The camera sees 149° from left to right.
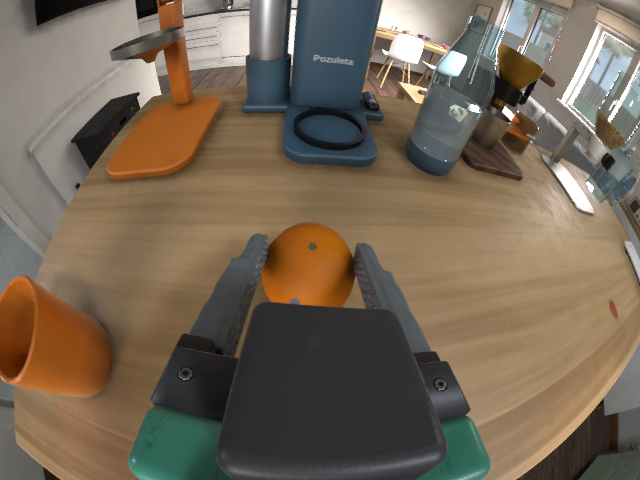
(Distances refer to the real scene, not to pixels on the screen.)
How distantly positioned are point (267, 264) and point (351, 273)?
0.06 meters

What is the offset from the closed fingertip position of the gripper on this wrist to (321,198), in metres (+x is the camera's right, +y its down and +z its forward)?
(0.008, -0.051, 0.091)

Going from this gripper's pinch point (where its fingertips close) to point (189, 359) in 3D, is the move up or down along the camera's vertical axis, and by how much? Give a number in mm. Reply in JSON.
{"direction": "down", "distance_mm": 25}

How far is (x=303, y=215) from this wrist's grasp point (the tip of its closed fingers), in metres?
0.08

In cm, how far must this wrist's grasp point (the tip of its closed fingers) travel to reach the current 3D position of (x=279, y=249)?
2.5

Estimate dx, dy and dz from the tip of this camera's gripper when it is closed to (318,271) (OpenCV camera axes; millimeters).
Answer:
(5, 12, -25)

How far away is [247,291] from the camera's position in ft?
0.35

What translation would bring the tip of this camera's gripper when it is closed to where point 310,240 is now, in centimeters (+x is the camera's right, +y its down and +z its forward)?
(0.0, -0.6, -1.8)

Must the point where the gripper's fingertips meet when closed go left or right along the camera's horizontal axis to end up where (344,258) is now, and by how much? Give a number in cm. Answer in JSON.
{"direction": "right", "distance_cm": 2.2}

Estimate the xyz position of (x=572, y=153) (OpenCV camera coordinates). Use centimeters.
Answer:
(233.2, -79.9, 129.6)

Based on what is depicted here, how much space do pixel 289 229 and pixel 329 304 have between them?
0.186 feet

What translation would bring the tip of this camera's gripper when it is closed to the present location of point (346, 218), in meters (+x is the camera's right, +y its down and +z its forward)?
(0.033, -0.028, 0.079)

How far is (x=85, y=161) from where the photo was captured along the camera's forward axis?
965mm

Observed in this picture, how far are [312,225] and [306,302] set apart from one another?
0.05 metres

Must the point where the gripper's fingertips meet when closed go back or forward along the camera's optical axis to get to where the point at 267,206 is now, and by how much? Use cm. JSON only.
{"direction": "forward", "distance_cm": 7.7}

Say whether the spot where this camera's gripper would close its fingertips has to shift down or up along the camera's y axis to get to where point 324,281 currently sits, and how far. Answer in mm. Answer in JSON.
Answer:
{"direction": "down", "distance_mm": 18}

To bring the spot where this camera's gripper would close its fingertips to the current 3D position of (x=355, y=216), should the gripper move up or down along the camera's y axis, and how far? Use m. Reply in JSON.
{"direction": "up", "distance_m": 0.031}

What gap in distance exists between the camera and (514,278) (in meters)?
0.23

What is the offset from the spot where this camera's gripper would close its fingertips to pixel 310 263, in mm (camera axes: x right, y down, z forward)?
(0, 7, -25)

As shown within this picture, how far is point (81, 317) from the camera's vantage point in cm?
11.9
